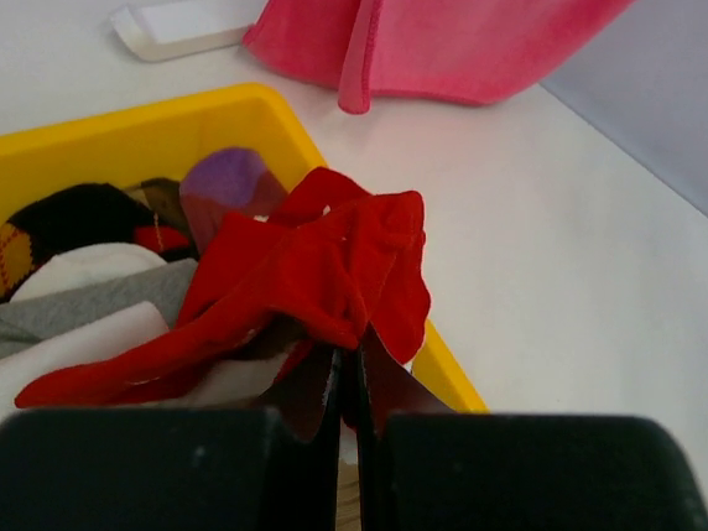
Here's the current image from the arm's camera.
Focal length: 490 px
**Check whether the point at 515,165 lies at a greater depth than the point at 135,112.
1: Yes
2: No**
1

**Tell me: the point at 192,332 or the point at 454,110, which is nearer the camera?
1: the point at 192,332
2: the point at 454,110**
1

**The point at 600,357 from the point at 238,124, distance?
1: 21.6 cm
2: 34.2 cm
3: 13.7 cm
4: 8.7 cm**
2

**what is distance between the point at 135,112 and the point at 192,332
1: 11.5 cm
2: 17.4 cm
3: 7.6 cm**
2

**how much further back is the point at 600,357 compared to the point at 56,182
1: 15.4 cm
2: 29.9 cm**
1

**Can you estimate how far the point at 454,110 is from the point at 56,182?
1: 74.2 cm
2: 34.2 cm**
2

**So how far away from us is the point at 238,124 in this picture?
1: 30.4 cm
2: 47.8 cm
3: 75.2 cm**
1

